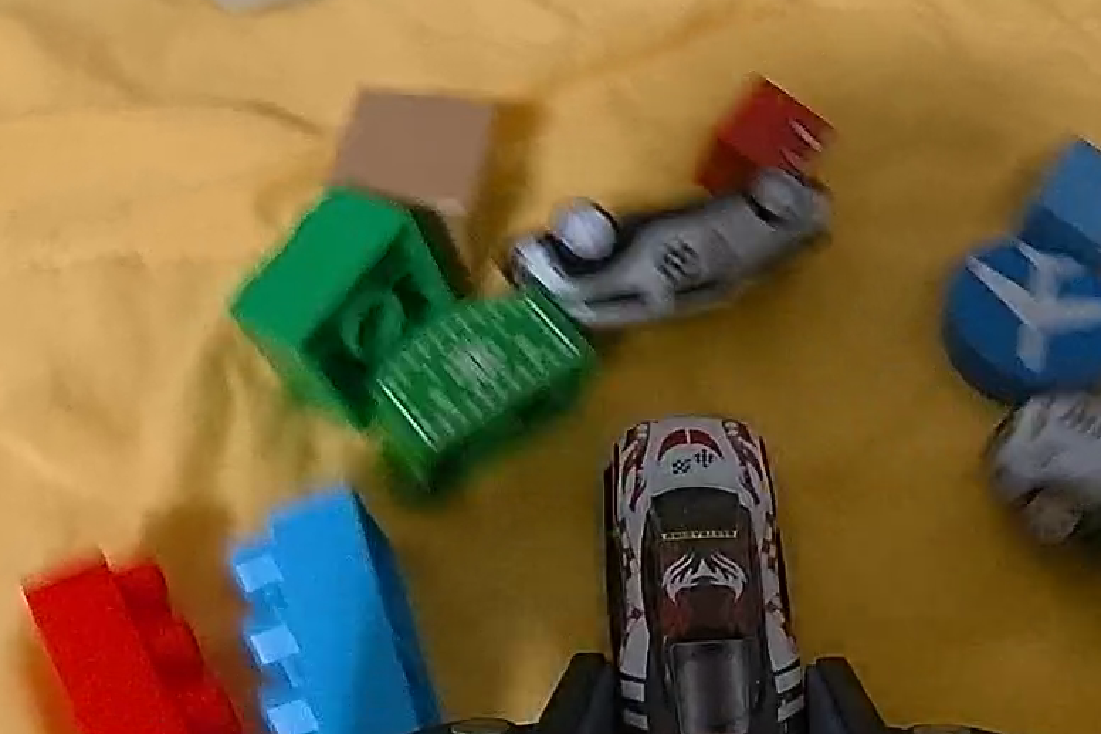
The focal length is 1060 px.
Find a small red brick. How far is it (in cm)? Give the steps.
Position in the image: (766, 132)
Edge pixels: (715, 124), (811, 175)
Apparent span = sqrt((811 - 715)**2 + (175 - 124)**2) = 109 px
Physical span ~ 2.3 cm
Distance from the camera = focal length * physical span / apparent span = 1060 * 2.3 / 109 = 22.4 cm
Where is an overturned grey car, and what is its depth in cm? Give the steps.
Position in the image: (674, 253)
Edge pixels: (510, 284), (829, 223)
Apparent span = sqrt((829 - 510)**2 + (284 - 223)**2) = 325 px
Physical span ~ 6.3 cm
Distance from the camera = focal length * physical span / apparent span = 1060 * 6.3 / 325 = 20.5 cm
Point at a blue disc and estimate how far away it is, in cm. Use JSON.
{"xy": [1036, 324], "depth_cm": 20.5}
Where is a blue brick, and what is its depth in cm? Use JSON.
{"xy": [334, 629], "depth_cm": 14.4}
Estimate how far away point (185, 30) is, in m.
0.248
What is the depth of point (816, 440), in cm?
19.6
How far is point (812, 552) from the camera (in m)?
0.184
